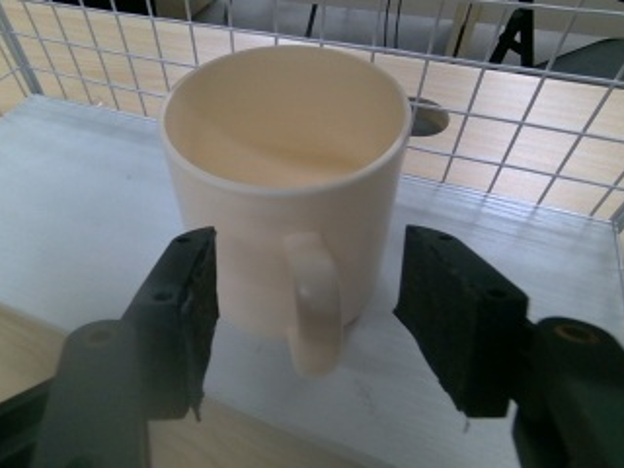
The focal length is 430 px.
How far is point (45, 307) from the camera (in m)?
0.199
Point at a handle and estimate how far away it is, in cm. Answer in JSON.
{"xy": [314, 336], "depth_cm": 11.4}
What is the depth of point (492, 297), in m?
0.075
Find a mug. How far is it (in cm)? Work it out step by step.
Position in the image: (285, 117)
Opposite edges: (241, 325), (300, 47)
Size in the image = √((300 − 241)² + (325 − 47)²) = 284 px
Real size ≈ 11.4 cm
Distance = focal length × real size ÷ size in the image = 430 × 11.4 ÷ 284 = 17.3 cm
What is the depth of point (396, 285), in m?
0.196
